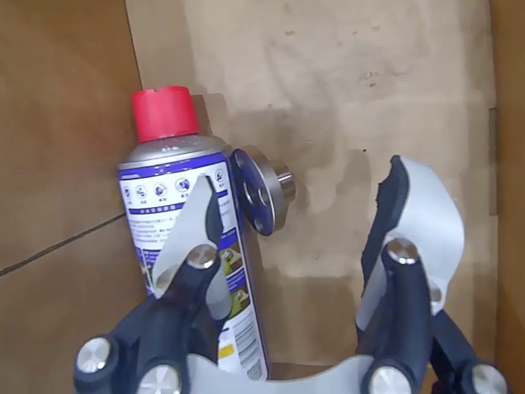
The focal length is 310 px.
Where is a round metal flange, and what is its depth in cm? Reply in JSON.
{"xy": [266, 187], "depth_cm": 16.1}
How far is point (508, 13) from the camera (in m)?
0.142
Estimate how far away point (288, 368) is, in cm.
23.1
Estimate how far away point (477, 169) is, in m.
0.181
